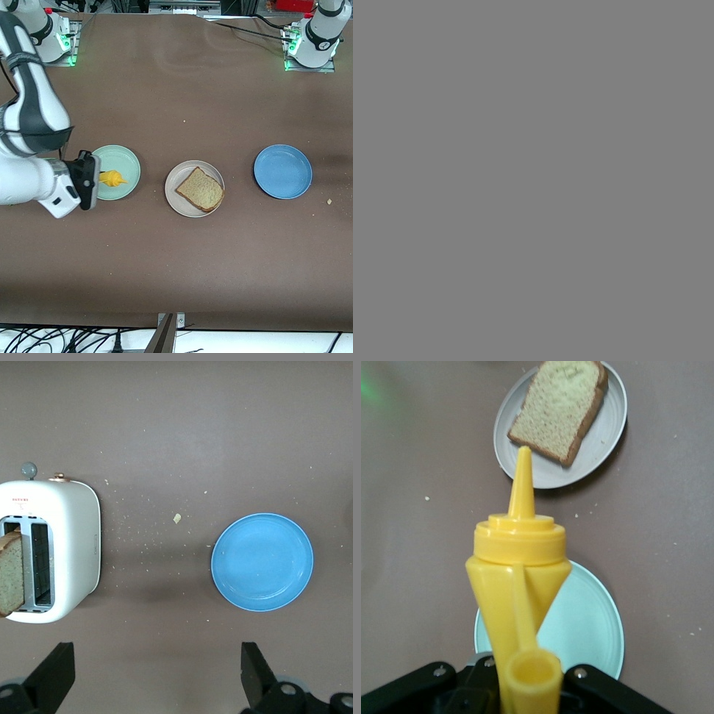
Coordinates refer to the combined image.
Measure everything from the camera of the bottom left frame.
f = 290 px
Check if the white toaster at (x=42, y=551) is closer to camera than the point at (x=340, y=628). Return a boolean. True
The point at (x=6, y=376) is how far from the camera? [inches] About 21 in.
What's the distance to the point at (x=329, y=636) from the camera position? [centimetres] 60 cm from the camera.
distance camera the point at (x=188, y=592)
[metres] Its depth is about 0.60 m.
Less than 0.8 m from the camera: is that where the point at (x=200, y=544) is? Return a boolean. True
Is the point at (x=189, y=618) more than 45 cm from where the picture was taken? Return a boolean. True
